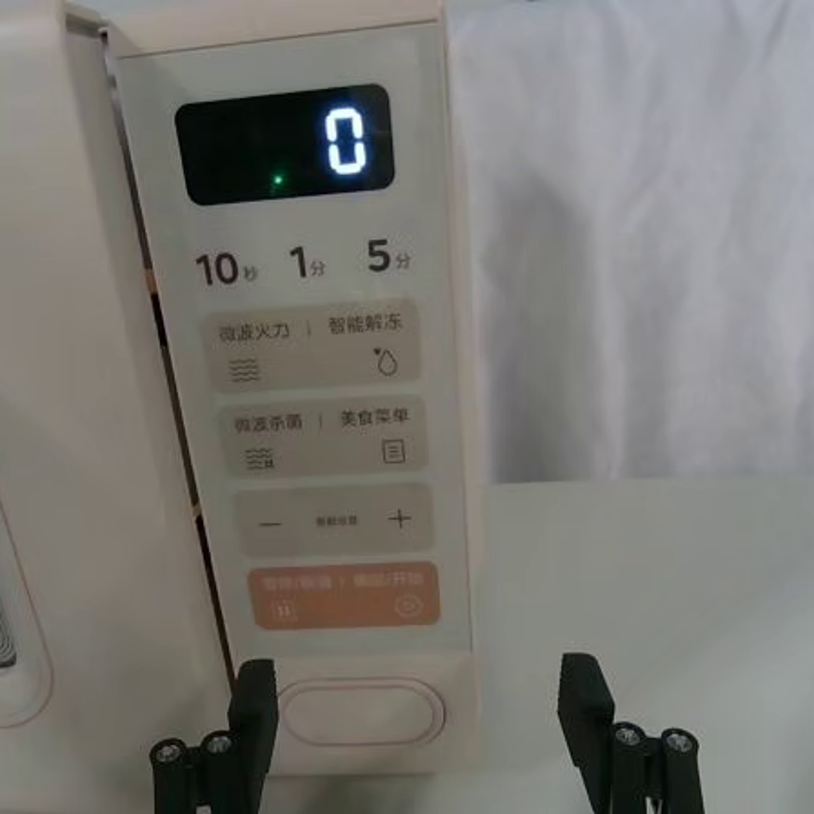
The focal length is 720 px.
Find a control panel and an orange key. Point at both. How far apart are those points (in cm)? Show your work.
Control panel: pixel (329, 327), depth: about 19.1 cm
Orange key: pixel (344, 598), depth: about 22.2 cm
Difference in the image plane: about 7.9 cm
Depth difference = 22.2 - 19.1 = 3.1 cm
Distance = sqrt(difference in the image plane^2 + depth difference^2) = sqrt(7.9^2 + 3.1^2) = 8.5 cm
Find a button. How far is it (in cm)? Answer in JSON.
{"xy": [364, 713], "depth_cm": 23.9}
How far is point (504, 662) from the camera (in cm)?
32.1
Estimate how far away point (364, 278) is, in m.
0.186
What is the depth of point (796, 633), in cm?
32.3
